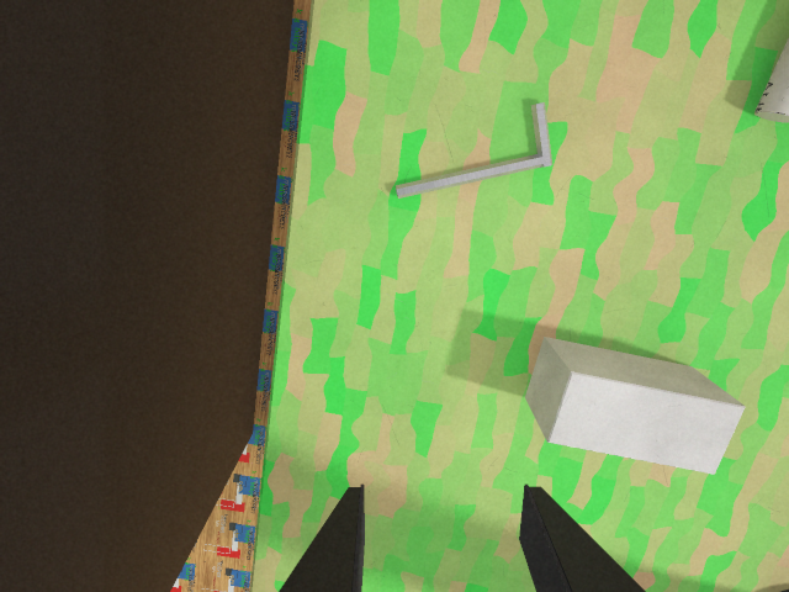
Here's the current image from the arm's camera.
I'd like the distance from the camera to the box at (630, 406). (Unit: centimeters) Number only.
26
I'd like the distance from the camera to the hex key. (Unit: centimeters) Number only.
27
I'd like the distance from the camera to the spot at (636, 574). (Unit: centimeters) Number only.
36
